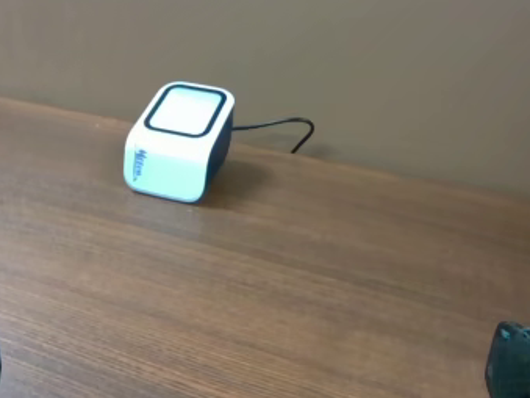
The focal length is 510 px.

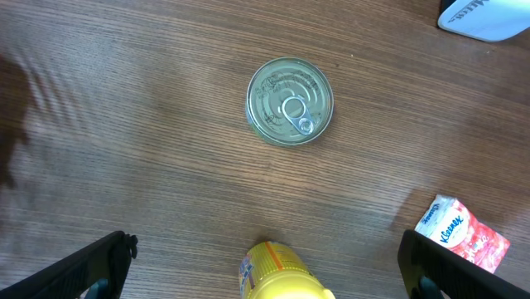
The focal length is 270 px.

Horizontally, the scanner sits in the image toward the right.
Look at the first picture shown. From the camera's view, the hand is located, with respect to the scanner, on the right.
